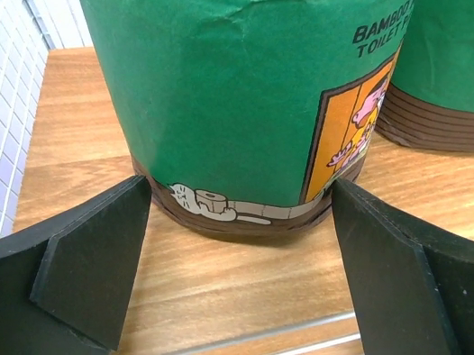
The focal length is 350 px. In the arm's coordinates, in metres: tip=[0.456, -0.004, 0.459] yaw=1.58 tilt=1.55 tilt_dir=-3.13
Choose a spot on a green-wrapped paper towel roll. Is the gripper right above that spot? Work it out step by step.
Green-wrapped paper towel roll: pixel (247, 39)
Spot straight below the gripper: (234, 214)
Gap right in the image: about 0.000 m
Gap up in the image: about -0.017 m (measured in the arm's xy plane; from this camera angle, the point appears above the landing spot)
Image right, in the arm's axes = (cos(yaw), sin(yaw)) = (cos(1.58), sin(1.58)) = (-0.009, 1.000)
Image up, in the arm's axes = (-sin(yaw), cos(yaw)) = (-1.000, -0.009)
Move = gap right * image right + gap up * image up = 0.000 * (-0.009, 1.000) + (-0.017) * (-1.000, -0.009) = (0.017, 0.000) m
New position = tip + move = (0.456, -0.004) + (0.017, 0.000) = (0.473, -0.004) m
Length of the move = sqrt(0.017^2 + 0.000^2) = 0.017 m
Lined up (within 0.02 m)? 0.017 < 0.02, so yes
